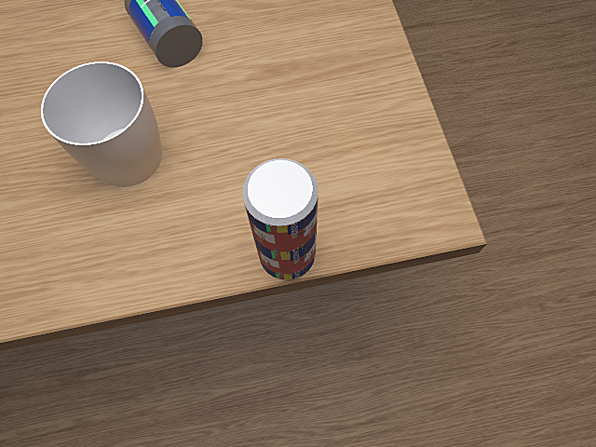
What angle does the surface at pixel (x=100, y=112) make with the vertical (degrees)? 7 degrees.
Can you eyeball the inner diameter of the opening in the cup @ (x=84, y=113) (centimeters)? 8 cm.
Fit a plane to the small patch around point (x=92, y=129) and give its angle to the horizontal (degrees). 80 degrees.
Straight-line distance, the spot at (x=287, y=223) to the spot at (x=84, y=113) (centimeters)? 27 cm.
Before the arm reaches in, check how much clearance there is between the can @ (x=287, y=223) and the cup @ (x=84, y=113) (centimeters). 13 cm.
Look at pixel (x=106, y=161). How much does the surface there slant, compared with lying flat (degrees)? 88 degrees.
